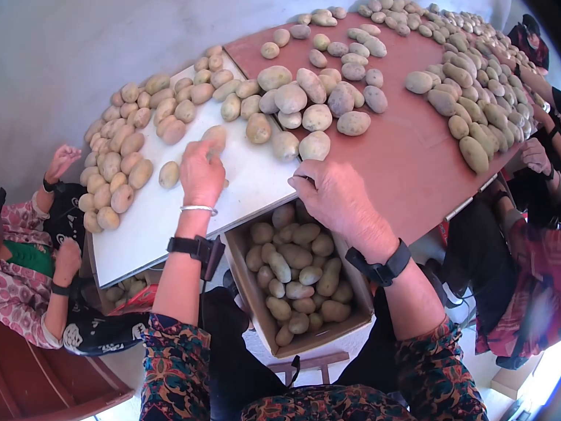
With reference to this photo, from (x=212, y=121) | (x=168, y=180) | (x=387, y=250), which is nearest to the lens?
(x=387, y=250)

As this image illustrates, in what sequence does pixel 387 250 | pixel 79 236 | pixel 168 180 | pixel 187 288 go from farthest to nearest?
1. pixel 79 236
2. pixel 168 180
3. pixel 187 288
4. pixel 387 250

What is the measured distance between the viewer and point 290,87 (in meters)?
0.390

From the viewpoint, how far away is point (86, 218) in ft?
1.387

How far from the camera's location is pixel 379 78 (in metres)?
0.435

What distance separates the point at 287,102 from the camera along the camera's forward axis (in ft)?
1.245

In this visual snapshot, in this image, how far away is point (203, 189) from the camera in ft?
1.040

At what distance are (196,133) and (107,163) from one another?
0.271m

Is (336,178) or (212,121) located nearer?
(336,178)

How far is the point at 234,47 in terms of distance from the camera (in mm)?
574

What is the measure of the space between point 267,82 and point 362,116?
0.702 feet

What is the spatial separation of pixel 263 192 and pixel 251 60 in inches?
16.34

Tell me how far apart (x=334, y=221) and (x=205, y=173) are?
199mm

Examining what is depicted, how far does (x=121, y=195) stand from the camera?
1.402 feet

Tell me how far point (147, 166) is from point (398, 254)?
1.795 feet

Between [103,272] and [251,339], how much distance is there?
550mm

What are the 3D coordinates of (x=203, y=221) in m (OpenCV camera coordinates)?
(-0.112, 0.015, 0.313)

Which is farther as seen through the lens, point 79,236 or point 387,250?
point 79,236

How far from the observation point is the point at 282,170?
43.9 centimetres

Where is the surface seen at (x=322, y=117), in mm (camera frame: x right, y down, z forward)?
(84, -177, 399)

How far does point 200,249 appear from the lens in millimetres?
304

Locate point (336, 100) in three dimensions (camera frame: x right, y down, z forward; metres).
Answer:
(0.118, -0.222, 0.408)

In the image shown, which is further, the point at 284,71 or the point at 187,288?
the point at 284,71
